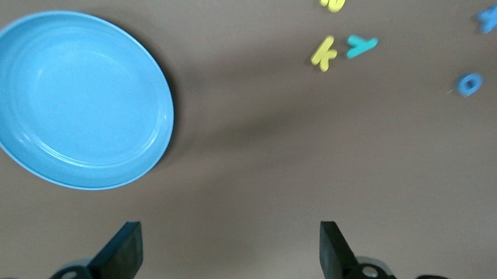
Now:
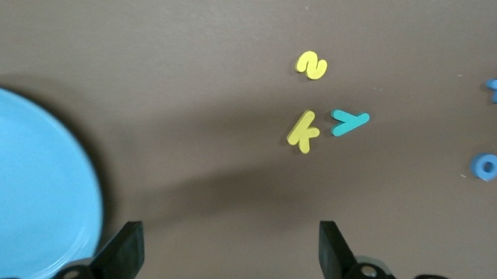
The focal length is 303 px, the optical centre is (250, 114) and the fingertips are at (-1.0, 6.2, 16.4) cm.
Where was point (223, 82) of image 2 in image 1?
[262, 14]
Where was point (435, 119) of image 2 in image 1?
[431, 45]
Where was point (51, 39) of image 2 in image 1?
out of view
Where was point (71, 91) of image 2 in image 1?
[146, 21]
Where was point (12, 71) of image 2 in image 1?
[99, 3]
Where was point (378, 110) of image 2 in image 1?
[384, 36]
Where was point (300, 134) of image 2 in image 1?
[321, 56]
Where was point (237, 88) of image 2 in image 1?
[273, 18]
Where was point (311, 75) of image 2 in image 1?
[332, 8]
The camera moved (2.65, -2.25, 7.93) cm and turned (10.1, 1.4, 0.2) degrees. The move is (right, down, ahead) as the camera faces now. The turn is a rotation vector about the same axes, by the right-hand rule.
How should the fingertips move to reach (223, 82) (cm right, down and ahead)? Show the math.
In image 1: (262, 14)
Lens distortion: small
With the camera's turn undone = (262, 14) rotated by (-10.1, -1.4, -0.2) degrees = (254, 71)
Parallax in x = 254 - 223 = 31 px
Pixels from centre = 254 - 250 = 4 px
Depth = (focal length * move right - pixels from centre * move ahead) / parallax = (303 * 2.65 - 4 * 7.93) / 31 = (802.95 - 31.72) / 31 = 771.23 / 31 = 24.9 cm
Right of the camera = (x - centre x) * depth / focal length = (223 - 250) * 24.9 / 303 = -2.2 cm
Down from the camera = (y - centre y) * depth / focal length = (82 - 114) * 24.9 / 303 = -2.6 cm
From the fingertips = (right, down, depth) - fingertips = (-2.2, -2.6, 24.9) - (-1.0, 6.2, 16.4) = (-1.2, -8.8, 8.5) cm
Between the fingers? no
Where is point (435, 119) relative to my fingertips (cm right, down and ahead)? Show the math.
In image 1: (431, 45)
Lens distortion: small, but the point shifts too little to triangulate reliably
Estimated depth: about 27.6 cm
Right of the camera: about 17.0 cm
Down from the camera: about 0.5 cm
From the fingertips = (right, down, depth) - fingertips = (17.0, 0.5, 27.6) - (-1.0, 6.2, 16.4) = (18.0, -5.7, 11.2) cm
Between the fingers? no
